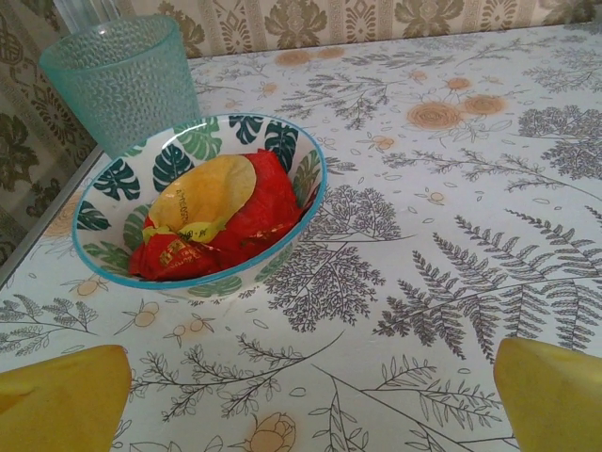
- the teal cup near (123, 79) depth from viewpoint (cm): 19.3
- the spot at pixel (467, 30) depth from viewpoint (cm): 39.2
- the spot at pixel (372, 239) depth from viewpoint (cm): 21.2
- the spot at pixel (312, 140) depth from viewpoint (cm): 18.8
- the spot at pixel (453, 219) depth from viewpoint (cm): 21.4
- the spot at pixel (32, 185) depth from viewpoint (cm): 33.7
